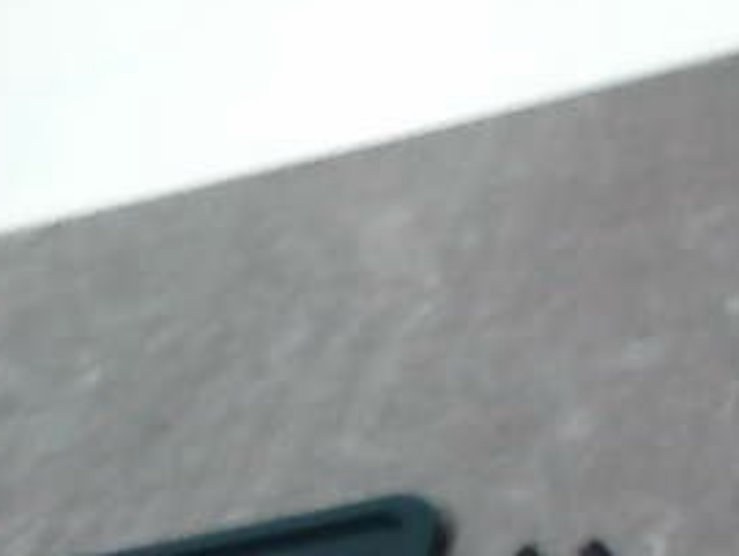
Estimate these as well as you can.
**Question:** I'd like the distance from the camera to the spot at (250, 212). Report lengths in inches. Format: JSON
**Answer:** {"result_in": 28.9}

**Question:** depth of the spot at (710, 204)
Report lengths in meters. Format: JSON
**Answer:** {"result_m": 0.543}

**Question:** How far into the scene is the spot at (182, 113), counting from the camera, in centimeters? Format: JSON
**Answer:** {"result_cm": 77.7}

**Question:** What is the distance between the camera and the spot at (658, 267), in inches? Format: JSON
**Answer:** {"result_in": 20.3}

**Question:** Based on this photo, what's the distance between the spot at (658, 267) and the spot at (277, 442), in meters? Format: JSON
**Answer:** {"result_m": 0.175}

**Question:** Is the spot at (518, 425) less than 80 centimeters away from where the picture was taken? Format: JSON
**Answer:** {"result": true}

